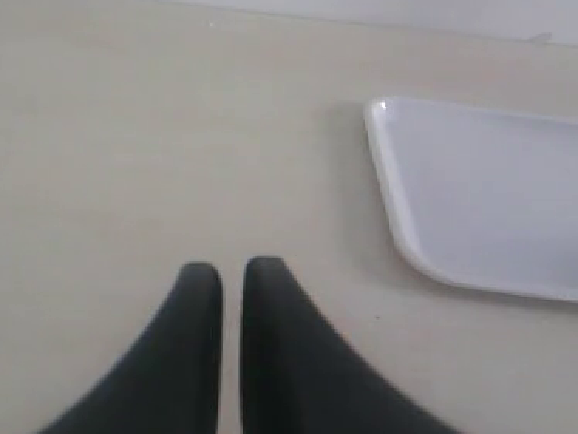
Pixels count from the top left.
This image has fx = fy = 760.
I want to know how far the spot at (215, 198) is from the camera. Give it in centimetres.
45.1 cm.

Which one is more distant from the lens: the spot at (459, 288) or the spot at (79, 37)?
The spot at (79, 37).

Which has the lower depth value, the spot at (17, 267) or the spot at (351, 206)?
The spot at (17, 267).

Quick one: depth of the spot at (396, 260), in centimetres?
43.8 cm.

